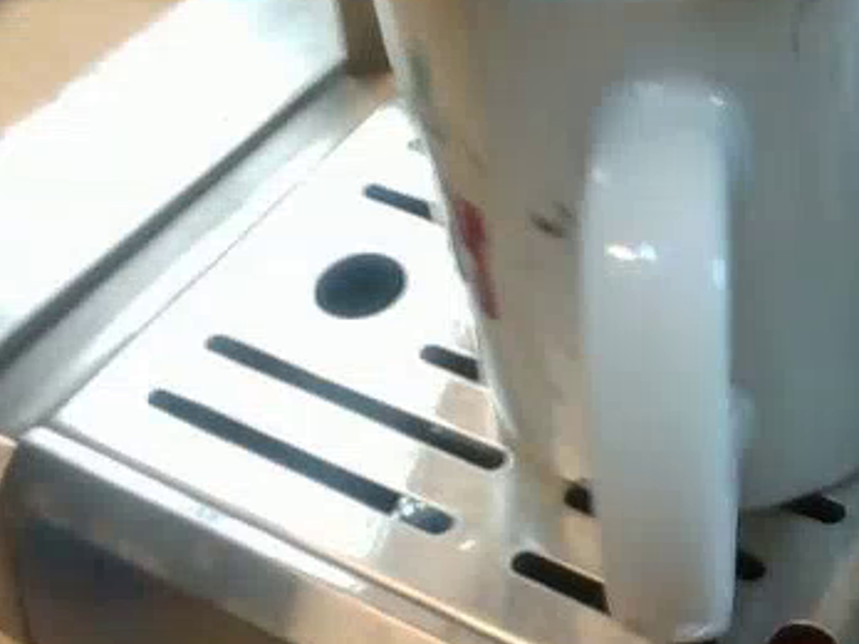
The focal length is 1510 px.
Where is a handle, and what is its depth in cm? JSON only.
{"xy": [664, 147], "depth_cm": 16.2}
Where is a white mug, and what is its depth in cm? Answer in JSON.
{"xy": [677, 55], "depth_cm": 16.5}
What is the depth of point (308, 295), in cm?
27.2
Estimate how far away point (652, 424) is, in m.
0.163
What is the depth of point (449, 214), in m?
0.205
